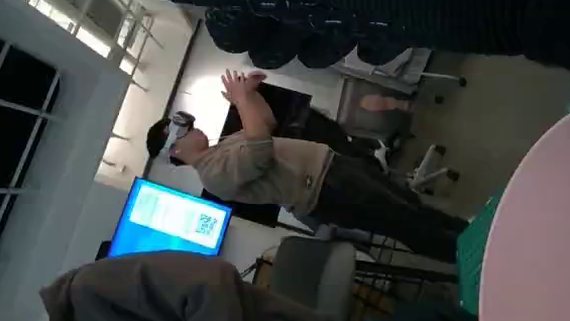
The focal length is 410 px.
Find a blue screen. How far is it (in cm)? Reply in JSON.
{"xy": [174, 218], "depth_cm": 295.4}
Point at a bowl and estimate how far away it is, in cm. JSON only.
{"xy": [545, 239], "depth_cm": 26.2}
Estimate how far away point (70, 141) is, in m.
3.356
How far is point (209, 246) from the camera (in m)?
2.892
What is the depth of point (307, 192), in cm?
160.2
